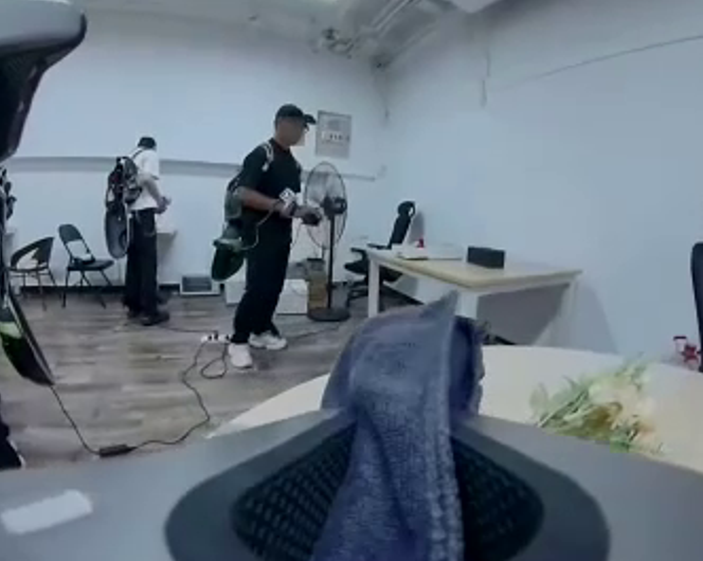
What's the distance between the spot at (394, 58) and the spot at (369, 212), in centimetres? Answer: 219 cm
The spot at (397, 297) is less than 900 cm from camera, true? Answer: yes
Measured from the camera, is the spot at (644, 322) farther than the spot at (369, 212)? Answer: no
